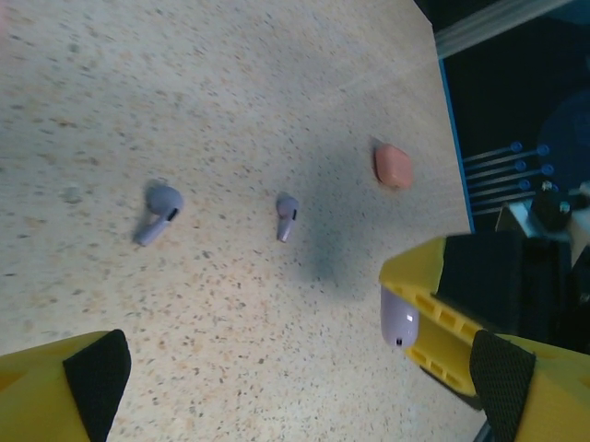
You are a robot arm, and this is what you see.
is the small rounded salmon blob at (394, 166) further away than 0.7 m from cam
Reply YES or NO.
NO.
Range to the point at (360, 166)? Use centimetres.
About 36.2 cm.
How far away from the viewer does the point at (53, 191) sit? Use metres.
0.148 m, roughly.
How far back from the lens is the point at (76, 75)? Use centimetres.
16.4 cm, roughly.
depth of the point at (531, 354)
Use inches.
Roughly 2.9 in from the viewpoint.
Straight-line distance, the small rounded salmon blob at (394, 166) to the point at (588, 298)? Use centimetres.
About 25.0 cm.
